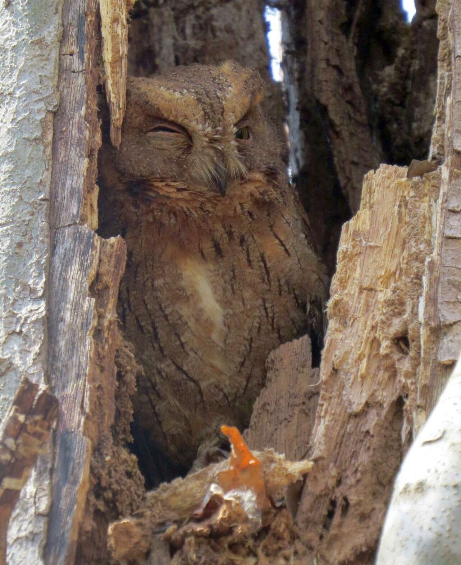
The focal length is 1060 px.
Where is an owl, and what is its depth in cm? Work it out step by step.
Position in the image: (203, 254)
Opposite edges: (203, 67), (206, 460)
Apparent size = √((206 - 203)² + (460 - 67)²) = 393 px
Actual size ≈ 20.9 cm
Distance = focal length × actual size / apparent size = 1060 × 20.9 / 393 = 56.4 cm
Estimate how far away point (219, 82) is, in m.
0.585
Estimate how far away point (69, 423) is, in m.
0.412
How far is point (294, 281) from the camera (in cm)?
57.7
